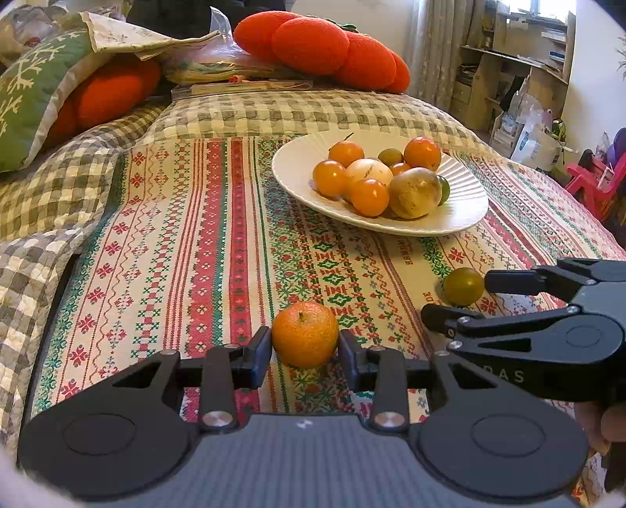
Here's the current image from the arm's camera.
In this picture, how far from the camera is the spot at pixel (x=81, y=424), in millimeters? 46 millimeters
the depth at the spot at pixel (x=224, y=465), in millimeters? 45 millimeters
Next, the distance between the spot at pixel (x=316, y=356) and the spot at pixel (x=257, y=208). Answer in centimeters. 18.2 centimeters
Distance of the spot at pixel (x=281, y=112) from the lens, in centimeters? 34.5 centimeters
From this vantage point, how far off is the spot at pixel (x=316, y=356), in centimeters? 14.0 centimeters
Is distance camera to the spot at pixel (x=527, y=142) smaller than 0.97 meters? Nope
